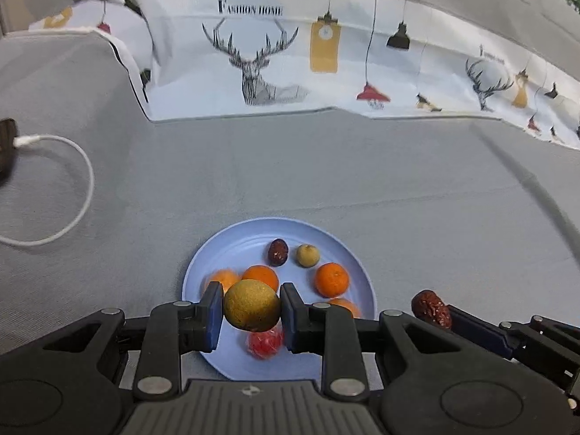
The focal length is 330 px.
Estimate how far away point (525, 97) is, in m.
0.654
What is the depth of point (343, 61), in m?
0.620
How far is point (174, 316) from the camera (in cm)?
9.4
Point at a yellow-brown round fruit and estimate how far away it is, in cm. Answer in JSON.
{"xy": [252, 305], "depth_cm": 12.3}
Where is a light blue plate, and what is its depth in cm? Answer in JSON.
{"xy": [237, 247], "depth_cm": 36.2}
